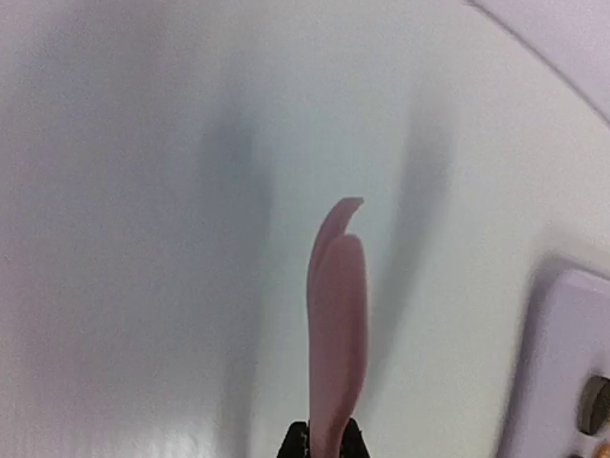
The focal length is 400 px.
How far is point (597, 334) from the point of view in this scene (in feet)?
0.961

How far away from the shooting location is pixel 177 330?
14.2 centimetres

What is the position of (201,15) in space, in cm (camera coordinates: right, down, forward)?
(-4.5, -9.2, 15.3)

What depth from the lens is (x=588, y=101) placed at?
0.304 meters

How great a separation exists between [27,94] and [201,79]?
0.071 meters

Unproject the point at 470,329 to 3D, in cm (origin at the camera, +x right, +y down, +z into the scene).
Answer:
(9.4, 5.7, 21.0)

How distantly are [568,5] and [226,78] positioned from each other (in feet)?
0.788

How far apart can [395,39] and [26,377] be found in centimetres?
23.5

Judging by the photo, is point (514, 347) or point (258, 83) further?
point (514, 347)

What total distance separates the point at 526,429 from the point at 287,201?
0.240 m

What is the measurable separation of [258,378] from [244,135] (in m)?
0.098

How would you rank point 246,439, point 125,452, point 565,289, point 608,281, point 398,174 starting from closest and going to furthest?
1. point 125,452
2. point 246,439
3. point 398,174
4. point 565,289
5. point 608,281

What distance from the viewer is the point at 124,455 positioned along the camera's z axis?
0.127m

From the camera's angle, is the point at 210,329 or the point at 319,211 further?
the point at 319,211

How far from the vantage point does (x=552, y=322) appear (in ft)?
0.827

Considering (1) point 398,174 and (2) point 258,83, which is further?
(1) point 398,174

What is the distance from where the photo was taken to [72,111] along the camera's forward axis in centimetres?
12.9

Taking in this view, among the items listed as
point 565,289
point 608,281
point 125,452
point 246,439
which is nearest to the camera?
point 125,452

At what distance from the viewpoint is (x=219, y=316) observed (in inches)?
5.89

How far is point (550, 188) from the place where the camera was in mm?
264

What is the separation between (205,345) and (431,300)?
11.6cm

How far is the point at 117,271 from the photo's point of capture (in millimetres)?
134

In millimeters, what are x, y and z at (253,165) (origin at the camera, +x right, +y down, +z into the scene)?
(-21, -26, 160)
